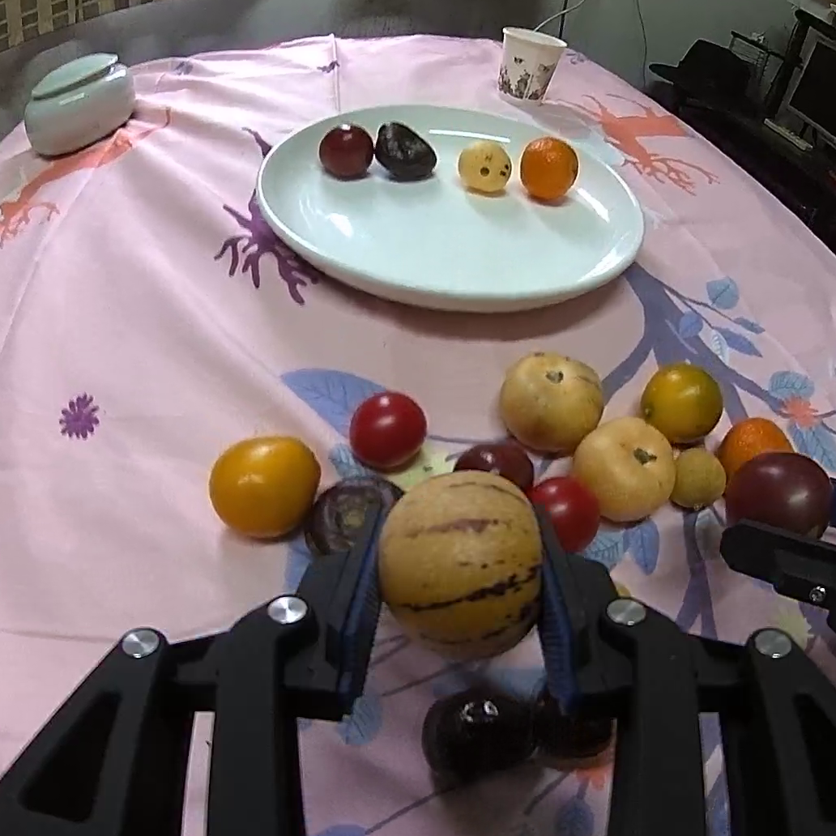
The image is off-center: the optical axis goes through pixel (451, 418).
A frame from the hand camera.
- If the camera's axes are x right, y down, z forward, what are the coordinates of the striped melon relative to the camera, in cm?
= (0.1, 3.2, 8.8)
